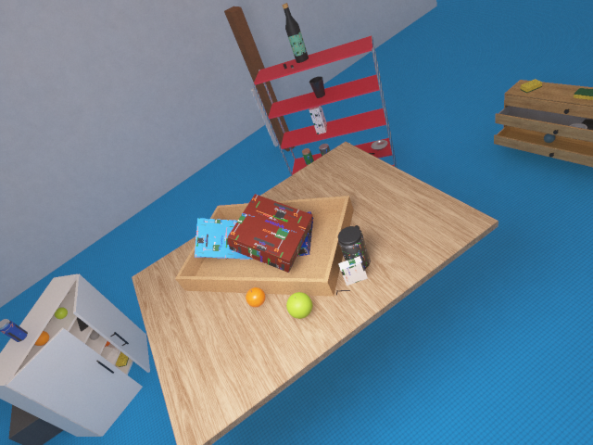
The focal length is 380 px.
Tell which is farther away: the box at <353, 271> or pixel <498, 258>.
Pixel <498, 258>
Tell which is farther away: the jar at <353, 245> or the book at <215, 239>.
The book
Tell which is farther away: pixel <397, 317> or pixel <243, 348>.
Pixel <397, 317>
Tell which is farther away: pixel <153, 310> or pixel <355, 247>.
Pixel <153, 310>
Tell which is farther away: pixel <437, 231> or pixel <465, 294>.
Pixel <465, 294>
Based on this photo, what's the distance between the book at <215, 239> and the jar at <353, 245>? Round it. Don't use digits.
Two feet
